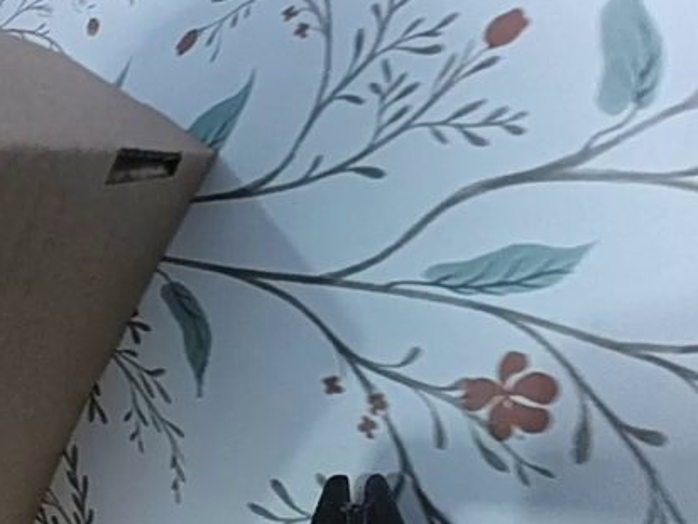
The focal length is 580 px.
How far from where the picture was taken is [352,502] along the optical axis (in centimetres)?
10.2

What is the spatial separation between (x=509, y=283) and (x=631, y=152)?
3.0 centimetres

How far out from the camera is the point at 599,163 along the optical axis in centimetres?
8.9

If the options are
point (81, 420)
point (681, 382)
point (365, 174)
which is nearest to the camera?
point (681, 382)

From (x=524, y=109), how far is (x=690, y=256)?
0.126 feet

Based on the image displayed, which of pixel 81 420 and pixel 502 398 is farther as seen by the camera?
pixel 81 420

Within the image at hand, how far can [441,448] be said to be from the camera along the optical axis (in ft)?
0.319

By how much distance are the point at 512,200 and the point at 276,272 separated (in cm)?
4.9

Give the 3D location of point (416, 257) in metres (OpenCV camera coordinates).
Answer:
(0.012, -0.001, 0.103)

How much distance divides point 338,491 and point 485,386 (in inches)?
1.23

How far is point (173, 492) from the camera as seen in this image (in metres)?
0.125

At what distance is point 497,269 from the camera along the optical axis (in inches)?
3.78

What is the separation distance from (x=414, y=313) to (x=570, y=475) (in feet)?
0.130

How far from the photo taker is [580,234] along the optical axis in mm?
90

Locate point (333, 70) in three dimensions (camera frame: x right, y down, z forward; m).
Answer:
(-0.003, -0.040, 0.116)

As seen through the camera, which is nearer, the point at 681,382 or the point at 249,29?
the point at 681,382

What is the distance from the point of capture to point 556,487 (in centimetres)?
8.7

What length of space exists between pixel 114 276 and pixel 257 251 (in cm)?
3.1

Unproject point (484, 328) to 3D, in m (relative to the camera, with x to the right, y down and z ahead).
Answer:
(0.023, 0.012, 0.096)

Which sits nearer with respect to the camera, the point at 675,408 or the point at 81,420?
the point at 675,408

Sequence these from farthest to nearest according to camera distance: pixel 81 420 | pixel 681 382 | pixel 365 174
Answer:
pixel 81 420 → pixel 365 174 → pixel 681 382

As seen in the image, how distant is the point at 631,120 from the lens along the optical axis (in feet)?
0.285

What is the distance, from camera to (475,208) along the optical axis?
0.325 ft
